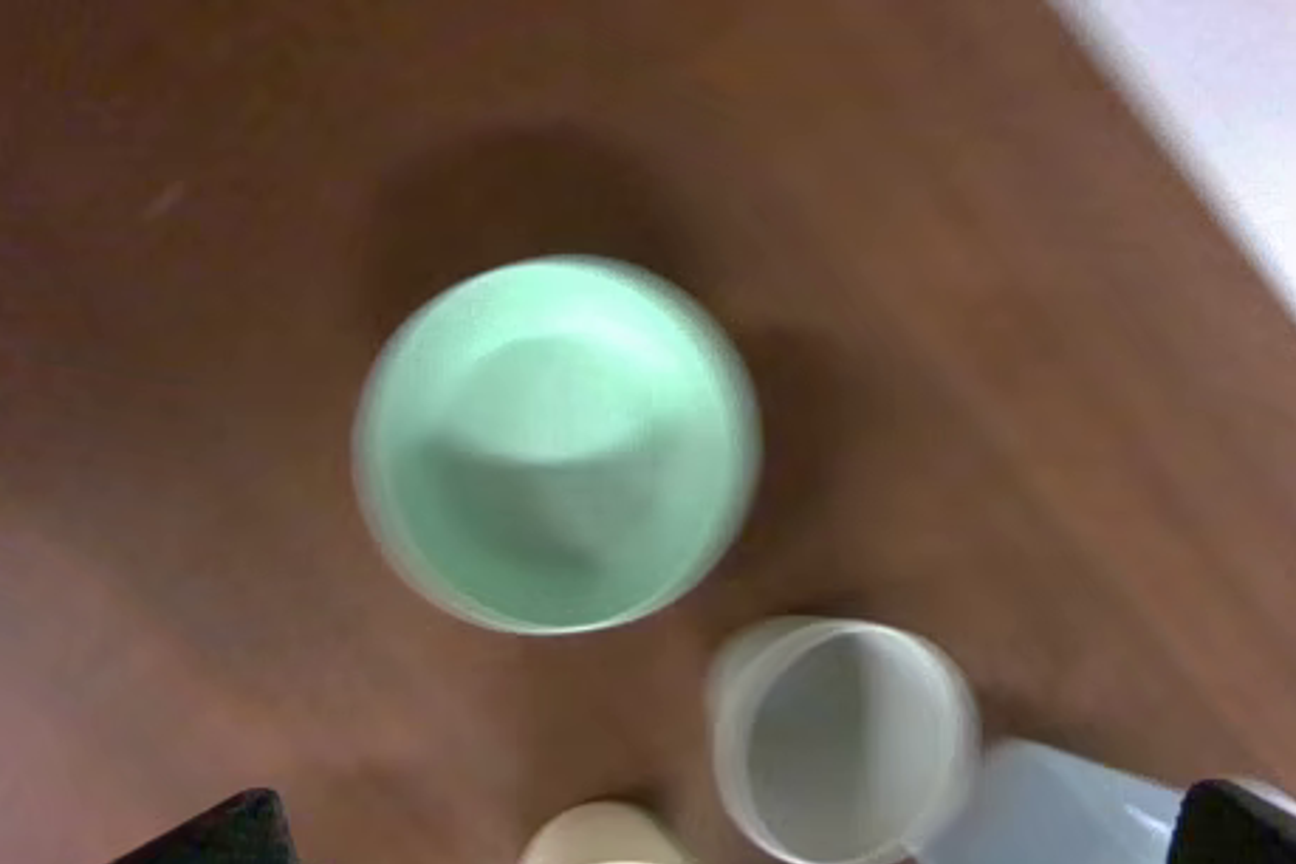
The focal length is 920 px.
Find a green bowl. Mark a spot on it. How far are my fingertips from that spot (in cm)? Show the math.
Where the fingertips would meet: at (738, 835), depth ≈ 9.5 cm
Green bowl: at (557, 441), depth ≈ 33.5 cm
Forward = object depth − fingertip depth = 33.5 − 9.5 = 24.0 cm
Right of the fingertips ≈ -6.8 cm
Down from the fingertips ≈ -5.9 cm
Straight-line distance = √(forward² + right² + down²) = √(24.0² + (-6.8)² + (-5.9)²) = 25.6 cm
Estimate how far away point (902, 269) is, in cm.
36.1
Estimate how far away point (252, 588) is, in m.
0.318
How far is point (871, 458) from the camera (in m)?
0.362
